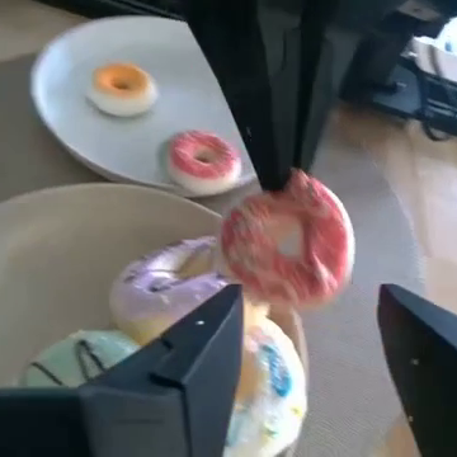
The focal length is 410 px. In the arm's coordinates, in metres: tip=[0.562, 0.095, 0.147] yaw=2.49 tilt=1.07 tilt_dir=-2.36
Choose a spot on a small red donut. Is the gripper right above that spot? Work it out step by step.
Small red donut: pixel (295, 278)
Where the gripper would land: (250, 406)
Gap right in the image ~ 0.000 m
Gap up in the image ~ 0.020 m
Image right, in the arm's axes = (cos(yaw), sin(yaw)) = (cos(2.49), sin(2.49)) = (-0.795, 0.606)
Image up, in the arm's axes = (-sin(yaw), cos(yaw)) = (-0.606, -0.795)
Move = gap right * image right + gap up * image up = 0.000 * (-0.795, 0.606) + 0.020 * (-0.606, -0.795) = (-0.012, -0.016) m
Target = tip + move = (0.562, 0.095) + (-0.012, -0.016) = (0.550, 0.079) m
Length of the move = sqrt((-0.012)**2 + (-0.016)**2) = 0.02000 m
Lined up (within 0.02 m)? 0.02000 >= 0.02, so no
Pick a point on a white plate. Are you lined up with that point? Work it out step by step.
White plate: pixel (117, 145)
Where the gripper would land: (250, 406)
Gap right in the image ~ -0.100 m
Gap up in the image ~ 0.181 m
Image right, in the arm's axes = (cos(yaw), sin(yaw)) = (cos(2.49), sin(2.49)) = (-0.795, 0.606)
Image up, in the arm's axes = (-sin(yaw), cos(yaw)) = (-0.606, -0.795)
Move = gap right * image right + gap up * image up = -0.100 * (-0.795, 0.606) + 0.181 * (-0.606, -0.795) = (-0.030, -0.204) m
Target = tip + move = (0.562, 0.095) + (-0.030, -0.204) = (0.532, -0.109) m
Length of the move = sqrt((-0.030)**2 + (-0.204)**2) = 0.206 m
Lined up (within 0.02 m)? 0.206 >= 0.02, so no
